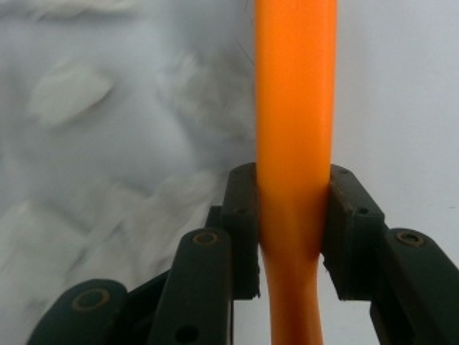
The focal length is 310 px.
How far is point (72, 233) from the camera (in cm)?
13.8
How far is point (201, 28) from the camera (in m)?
0.150
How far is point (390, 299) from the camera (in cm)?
6.9
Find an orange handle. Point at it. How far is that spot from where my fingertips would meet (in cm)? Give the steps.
Where the fingertips would meet: pixel (284, 196), depth ~ 11.2 cm
Orange handle: pixel (296, 22), depth ~ 7.8 cm
Ahead = object depth - fingertip depth = 7.8 - 11.2 = -3.4 cm
Right of the fingertips ~ 0.0 cm
Down from the fingertips ~ -4.6 cm
Distance = sqrt(ahead**2 + right**2 + down**2) = sqrt((-3.4)**2 + 0.0**2 + (-4.6)**2) = 5.7 cm
